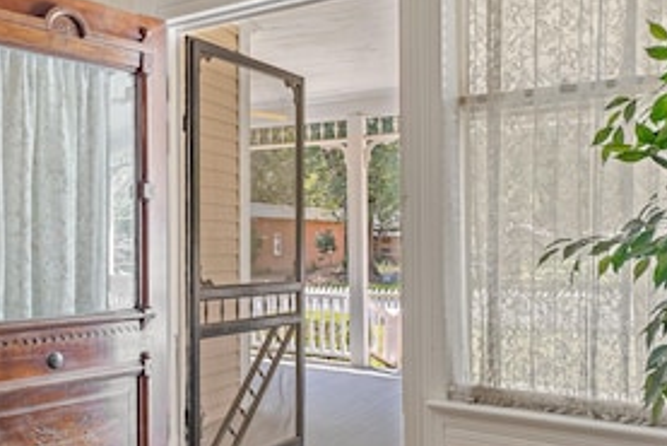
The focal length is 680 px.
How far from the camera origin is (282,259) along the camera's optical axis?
13.9 feet

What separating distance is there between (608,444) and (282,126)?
12.9ft

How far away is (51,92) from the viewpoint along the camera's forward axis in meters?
2.55

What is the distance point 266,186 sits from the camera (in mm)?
4237

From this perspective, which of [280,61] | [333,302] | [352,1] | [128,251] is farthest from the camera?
[333,302]

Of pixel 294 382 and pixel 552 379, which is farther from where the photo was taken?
pixel 294 382

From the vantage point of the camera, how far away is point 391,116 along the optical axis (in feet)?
25.9

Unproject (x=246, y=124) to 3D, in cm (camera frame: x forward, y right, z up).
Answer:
(408, -54, 59)

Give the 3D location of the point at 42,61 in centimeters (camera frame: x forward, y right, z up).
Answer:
(251, -114, 64)

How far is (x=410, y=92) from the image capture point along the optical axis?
8.30ft

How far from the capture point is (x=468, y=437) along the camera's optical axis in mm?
2438

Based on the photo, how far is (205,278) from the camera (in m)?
3.47

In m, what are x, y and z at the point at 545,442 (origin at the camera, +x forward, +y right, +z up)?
(2.34, 0.63, -0.69)

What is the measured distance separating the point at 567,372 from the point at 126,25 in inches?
82.8

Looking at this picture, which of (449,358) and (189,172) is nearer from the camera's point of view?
(449,358)

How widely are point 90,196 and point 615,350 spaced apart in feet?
6.40

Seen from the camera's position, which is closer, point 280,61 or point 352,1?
point 352,1

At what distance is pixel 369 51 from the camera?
627 cm

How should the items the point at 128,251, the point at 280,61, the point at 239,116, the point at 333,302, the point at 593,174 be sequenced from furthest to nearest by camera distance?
the point at 333,302 → the point at 280,61 → the point at 239,116 → the point at 128,251 → the point at 593,174

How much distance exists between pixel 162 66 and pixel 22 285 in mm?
1161

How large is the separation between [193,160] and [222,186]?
1.95ft

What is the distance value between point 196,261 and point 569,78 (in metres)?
1.70

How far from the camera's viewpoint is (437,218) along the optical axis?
2478mm
